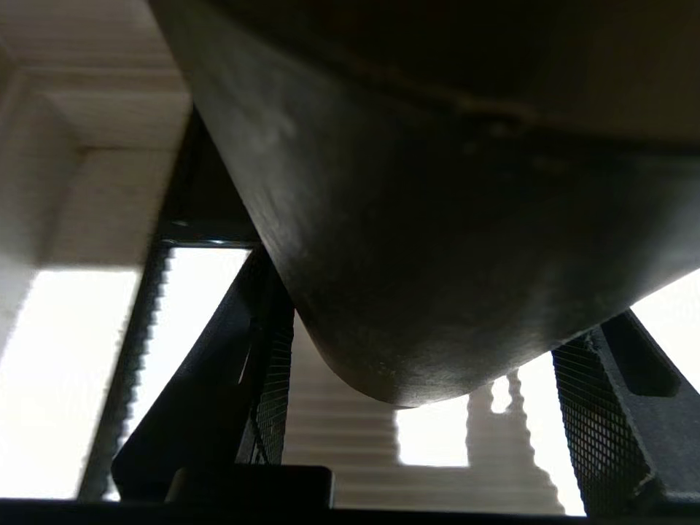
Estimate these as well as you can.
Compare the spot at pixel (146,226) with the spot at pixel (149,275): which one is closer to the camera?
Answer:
The spot at pixel (149,275) is closest.
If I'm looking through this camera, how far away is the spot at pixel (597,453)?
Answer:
Roughly 8.8 cm.
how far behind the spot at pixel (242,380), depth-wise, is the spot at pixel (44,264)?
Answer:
Just about 16.6 cm.
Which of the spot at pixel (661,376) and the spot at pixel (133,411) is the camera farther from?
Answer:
I think the spot at pixel (133,411).
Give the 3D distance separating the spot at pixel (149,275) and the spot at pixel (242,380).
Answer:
Around 9.9 cm.
